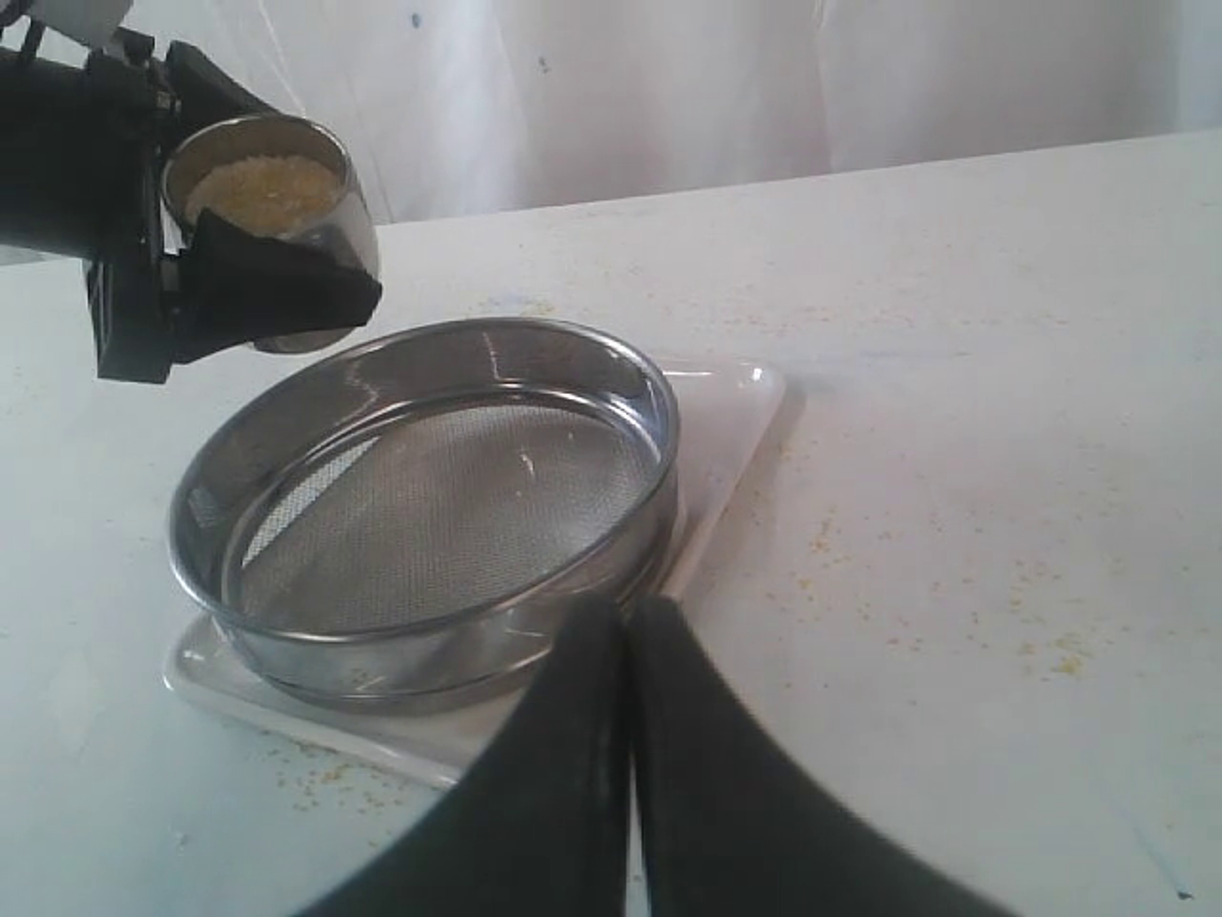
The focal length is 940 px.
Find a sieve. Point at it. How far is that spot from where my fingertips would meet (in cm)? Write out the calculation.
Where the fingertips would meet: at (620, 683), depth ≈ 12.0 cm
Sieve: at (430, 633), depth ≈ 30.0 cm
Forward = object depth - fingertip depth = 30.0 - 12.0 = 18.0 cm
Right of the fingertips ≈ -5.8 cm
Down from the fingertips ≈ 3.4 cm
Straight-line distance = √(forward² + right² + down²) = √(18.0² + (-5.8)² + 3.4²) = 19.2 cm
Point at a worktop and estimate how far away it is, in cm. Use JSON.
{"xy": [991, 478], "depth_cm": 38.6}
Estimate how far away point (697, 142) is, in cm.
75.7
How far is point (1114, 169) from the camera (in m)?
0.602
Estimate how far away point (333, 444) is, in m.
0.466
